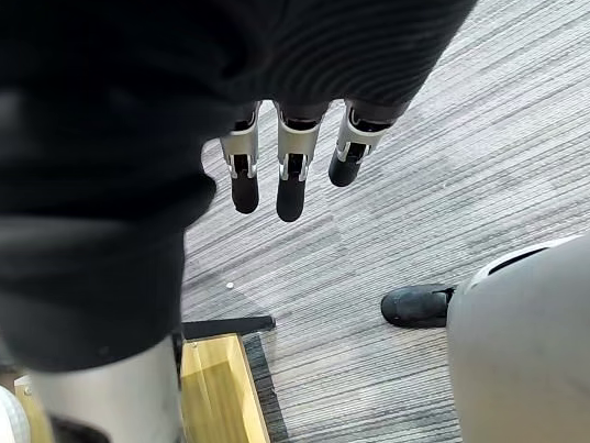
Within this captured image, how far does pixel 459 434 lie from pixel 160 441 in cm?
57.6

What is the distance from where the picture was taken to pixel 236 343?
0.56 metres

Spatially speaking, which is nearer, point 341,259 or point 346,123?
point 346,123

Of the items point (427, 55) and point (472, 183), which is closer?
point (427, 55)

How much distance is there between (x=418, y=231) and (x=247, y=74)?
55.7 cm

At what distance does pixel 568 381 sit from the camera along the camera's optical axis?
111 millimetres

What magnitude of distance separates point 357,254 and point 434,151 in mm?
216

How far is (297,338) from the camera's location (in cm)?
61.7

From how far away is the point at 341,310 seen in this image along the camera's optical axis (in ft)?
1.95

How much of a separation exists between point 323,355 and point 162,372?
57.7 cm

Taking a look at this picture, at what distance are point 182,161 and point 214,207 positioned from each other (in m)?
0.71

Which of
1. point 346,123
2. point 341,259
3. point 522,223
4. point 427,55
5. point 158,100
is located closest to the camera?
point 158,100

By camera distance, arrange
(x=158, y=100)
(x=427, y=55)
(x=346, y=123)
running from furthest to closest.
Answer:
(x=346, y=123), (x=427, y=55), (x=158, y=100)

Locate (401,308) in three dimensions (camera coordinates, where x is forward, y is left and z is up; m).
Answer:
(0.539, -0.167, -0.138)

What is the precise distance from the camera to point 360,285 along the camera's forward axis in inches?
23.21

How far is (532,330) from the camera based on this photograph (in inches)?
5.10

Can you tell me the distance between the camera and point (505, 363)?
0.14 metres

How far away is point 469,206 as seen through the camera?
1.801 feet

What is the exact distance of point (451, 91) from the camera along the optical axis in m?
0.59

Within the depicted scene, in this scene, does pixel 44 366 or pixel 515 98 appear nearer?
pixel 44 366

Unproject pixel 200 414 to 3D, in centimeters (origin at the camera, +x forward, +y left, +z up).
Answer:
(48.4, 14.2, -29.1)

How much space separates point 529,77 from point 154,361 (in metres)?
0.68

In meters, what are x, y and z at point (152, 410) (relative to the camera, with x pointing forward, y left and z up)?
(0.060, 0.027, -0.036)
